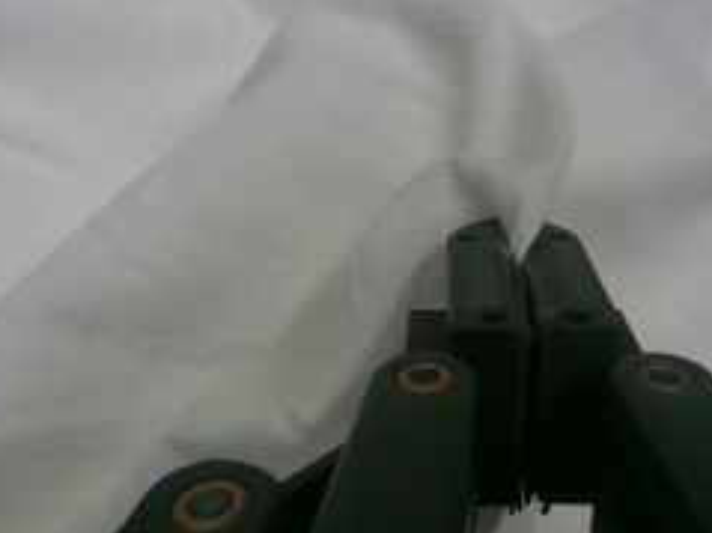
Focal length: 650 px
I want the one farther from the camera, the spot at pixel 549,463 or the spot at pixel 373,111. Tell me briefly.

The spot at pixel 373,111 is farther.

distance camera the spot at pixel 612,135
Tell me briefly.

About 17.0 centimetres.

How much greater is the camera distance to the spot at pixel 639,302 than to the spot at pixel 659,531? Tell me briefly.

It's 10.0 centimetres deeper.

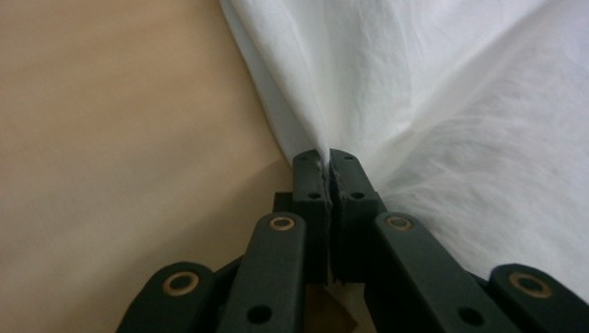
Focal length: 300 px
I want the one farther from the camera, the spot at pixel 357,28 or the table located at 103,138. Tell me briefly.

The spot at pixel 357,28 is farther.

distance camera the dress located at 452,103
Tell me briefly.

About 16.5 centimetres.

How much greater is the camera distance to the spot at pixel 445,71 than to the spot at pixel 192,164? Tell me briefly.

It's 5.2 centimetres deeper.

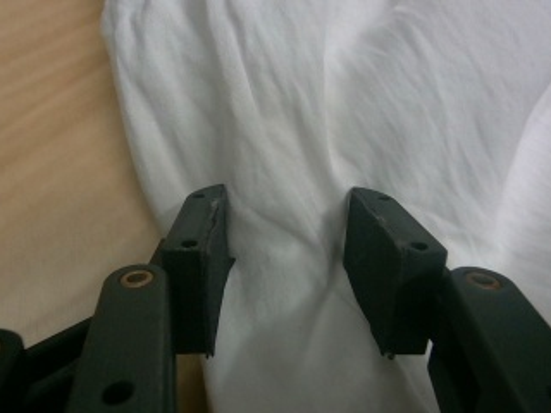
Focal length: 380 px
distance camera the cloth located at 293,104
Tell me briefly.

About 11.5 centimetres.

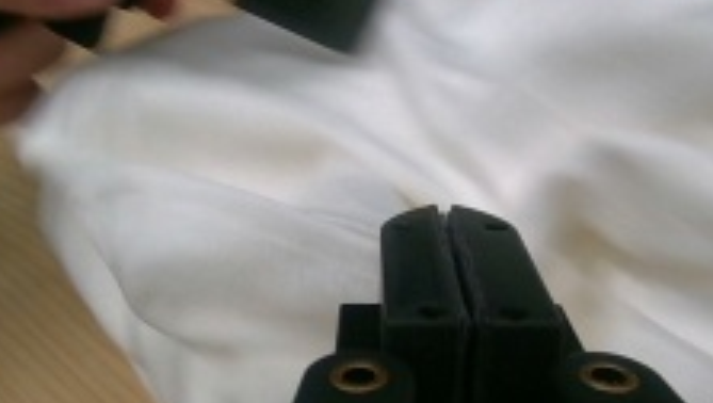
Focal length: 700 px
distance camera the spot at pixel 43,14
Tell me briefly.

About 18.0 centimetres.

